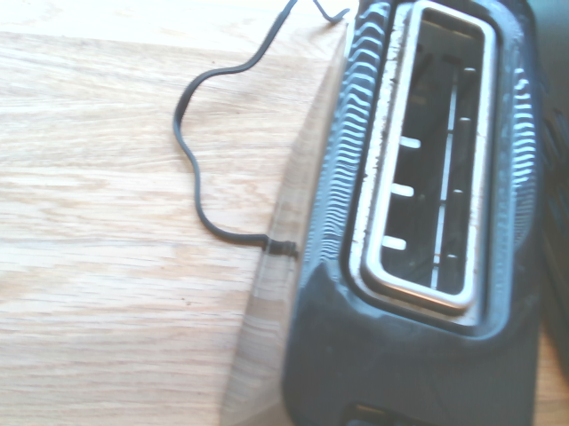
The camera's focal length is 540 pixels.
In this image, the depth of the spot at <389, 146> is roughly 20.8 cm.
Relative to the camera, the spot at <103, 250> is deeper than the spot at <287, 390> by 16.2 cm.
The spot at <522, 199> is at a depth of 20.9 cm.
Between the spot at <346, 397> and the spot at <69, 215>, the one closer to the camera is the spot at <346, 397>.
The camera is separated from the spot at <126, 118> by 36.0 cm.
